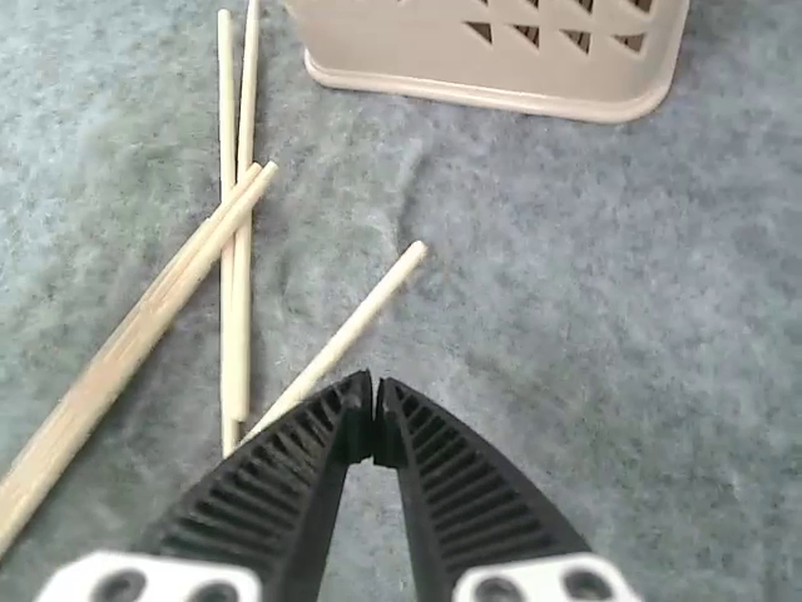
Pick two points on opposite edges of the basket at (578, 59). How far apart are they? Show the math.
Real size ≈ 14.1 cm
Edge pixels: (306, 60), (676, 60)
Apparent size = 676 - 306 = 370 px
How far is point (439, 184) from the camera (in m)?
0.205
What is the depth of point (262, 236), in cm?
21.4
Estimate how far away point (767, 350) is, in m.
0.163
